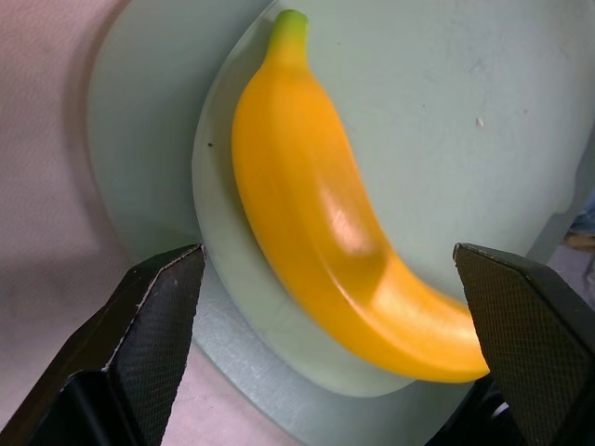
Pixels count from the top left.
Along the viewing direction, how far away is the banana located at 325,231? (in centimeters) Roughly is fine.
10 cm
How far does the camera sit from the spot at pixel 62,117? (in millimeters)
94 mm
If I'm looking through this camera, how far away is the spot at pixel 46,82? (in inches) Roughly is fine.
4 in
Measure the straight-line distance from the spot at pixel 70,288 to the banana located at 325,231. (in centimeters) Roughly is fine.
7 cm
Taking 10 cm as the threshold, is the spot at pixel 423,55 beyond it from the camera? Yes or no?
yes
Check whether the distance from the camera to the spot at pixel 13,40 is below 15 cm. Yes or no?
yes
